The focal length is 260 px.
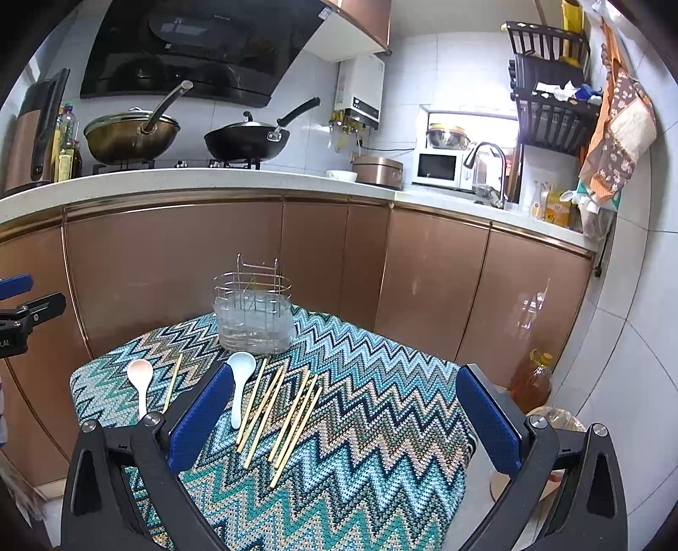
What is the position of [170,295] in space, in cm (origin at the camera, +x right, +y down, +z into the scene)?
(-39.3, 1.5, 49.5)

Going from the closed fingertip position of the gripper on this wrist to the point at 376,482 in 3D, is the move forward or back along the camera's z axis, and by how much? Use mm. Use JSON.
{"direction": "forward", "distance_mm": 109}

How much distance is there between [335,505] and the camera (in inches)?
8.15

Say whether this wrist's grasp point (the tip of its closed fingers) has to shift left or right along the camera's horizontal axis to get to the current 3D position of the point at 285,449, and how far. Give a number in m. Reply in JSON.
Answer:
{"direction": "left", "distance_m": 0.074}

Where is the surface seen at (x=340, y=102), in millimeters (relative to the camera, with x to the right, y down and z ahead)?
(-24, -1125, 1292)

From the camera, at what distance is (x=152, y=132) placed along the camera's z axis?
1.477 feet

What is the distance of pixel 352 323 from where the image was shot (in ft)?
3.813

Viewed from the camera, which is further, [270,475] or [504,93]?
[504,93]

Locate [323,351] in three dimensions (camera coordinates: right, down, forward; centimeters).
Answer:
(-4.2, 12.3, 50.2)

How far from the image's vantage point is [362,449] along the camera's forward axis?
28.8 centimetres

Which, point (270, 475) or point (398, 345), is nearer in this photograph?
point (270, 475)

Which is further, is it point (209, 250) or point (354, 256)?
point (354, 256)

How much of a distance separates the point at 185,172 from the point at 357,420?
1.843 ft

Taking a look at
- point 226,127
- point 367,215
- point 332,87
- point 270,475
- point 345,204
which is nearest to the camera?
point 270,475

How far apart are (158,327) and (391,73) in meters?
2.074

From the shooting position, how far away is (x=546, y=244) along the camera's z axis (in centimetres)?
74.4

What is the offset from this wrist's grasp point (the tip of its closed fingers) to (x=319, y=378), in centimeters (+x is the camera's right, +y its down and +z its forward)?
(-4.4, 11.4, 29.1)

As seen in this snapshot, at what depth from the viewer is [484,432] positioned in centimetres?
7.7

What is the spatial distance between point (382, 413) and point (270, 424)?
16.1 centimetres

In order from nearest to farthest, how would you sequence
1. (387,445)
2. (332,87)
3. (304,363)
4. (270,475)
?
(270,475), (387,445), (304,363), (332,87)

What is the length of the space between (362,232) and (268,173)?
0.500 metres

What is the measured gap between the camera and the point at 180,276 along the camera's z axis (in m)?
0.504

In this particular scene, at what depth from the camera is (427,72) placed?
1.286 m

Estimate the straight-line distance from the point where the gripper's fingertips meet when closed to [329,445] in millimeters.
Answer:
230

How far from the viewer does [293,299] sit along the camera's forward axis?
2.689 feet

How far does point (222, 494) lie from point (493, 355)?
1.084 m

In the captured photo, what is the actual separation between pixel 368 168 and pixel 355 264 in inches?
29.25
